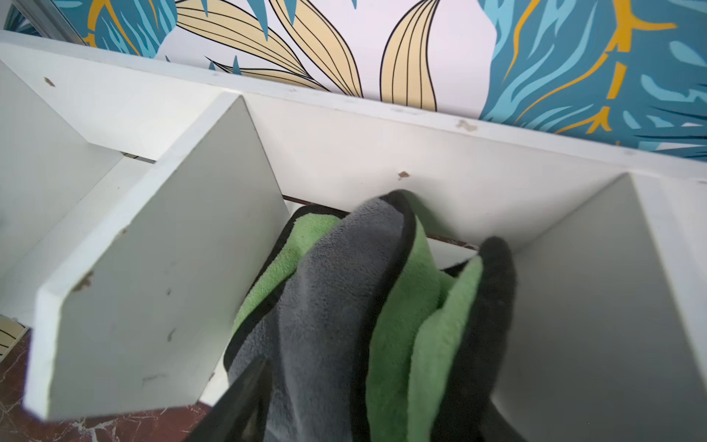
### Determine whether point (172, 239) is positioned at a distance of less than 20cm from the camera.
yes

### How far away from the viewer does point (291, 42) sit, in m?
Somewhere near 0.331m.

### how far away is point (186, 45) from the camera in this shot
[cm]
It's about 37.6cm away.

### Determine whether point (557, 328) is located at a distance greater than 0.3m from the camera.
no

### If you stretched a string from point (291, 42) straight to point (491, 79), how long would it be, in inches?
Best guess: 10.2in.

